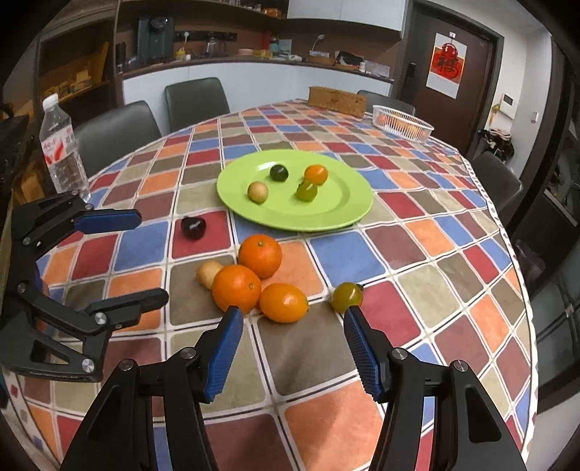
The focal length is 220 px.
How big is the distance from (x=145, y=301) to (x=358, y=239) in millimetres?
225

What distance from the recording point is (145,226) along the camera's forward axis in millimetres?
240

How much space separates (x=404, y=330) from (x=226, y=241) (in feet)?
0.660

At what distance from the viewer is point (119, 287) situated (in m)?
0.177

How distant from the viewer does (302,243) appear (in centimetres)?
24.2

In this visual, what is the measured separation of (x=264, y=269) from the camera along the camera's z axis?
0.621 feet

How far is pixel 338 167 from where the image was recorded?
35.1 cm

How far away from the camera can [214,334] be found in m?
0.093

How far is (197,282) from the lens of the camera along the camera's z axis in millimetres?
195

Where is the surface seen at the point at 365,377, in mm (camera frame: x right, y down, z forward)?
(30, 53, 79)

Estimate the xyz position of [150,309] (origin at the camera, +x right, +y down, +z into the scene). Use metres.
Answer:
(-0.089, 0.037, 0.116)

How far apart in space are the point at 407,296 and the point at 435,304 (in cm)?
3.7

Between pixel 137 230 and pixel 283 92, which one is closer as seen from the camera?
pixel 137 230

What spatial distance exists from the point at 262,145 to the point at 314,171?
190 mm

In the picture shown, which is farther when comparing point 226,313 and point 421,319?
point 421,319

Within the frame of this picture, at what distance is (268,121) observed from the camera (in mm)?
591

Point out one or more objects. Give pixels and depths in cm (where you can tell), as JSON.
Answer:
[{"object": "dark fruit", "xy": [193, 227], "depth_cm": 22.0}, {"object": "tan fruit", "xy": [208, 272], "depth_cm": 17.7}, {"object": "green-yellow tomato", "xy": [346, 297], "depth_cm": 17.5}, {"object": "water bottle", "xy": [62, 149]}, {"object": "woven box", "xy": [337, 98], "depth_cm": 77.6}, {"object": "green plate", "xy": [341, 214], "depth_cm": 26.2}]
